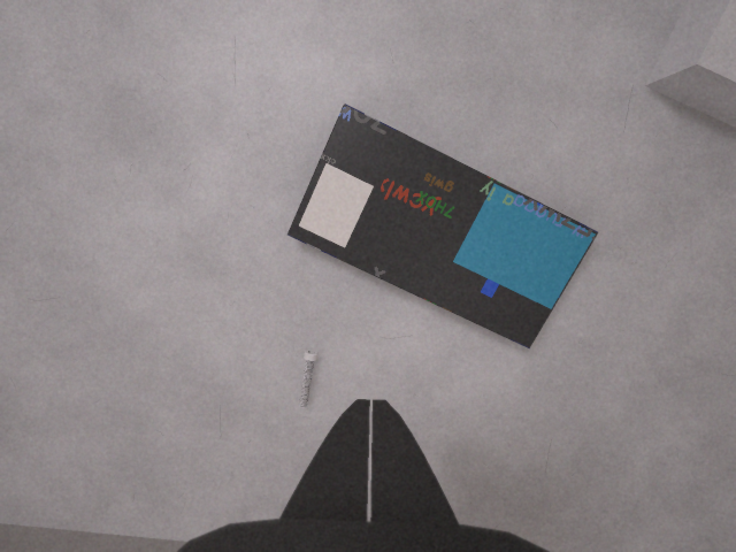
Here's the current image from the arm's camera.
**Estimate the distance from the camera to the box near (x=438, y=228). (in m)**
0.230 m

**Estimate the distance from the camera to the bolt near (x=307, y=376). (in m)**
0.264 m

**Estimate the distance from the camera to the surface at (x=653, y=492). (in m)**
0.289 m

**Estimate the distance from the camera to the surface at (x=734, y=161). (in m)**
0.241 m

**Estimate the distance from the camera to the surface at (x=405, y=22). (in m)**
0.227 m

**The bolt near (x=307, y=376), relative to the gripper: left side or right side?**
left

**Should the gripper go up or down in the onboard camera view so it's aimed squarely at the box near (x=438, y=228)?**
up

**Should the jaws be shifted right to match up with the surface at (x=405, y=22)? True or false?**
true

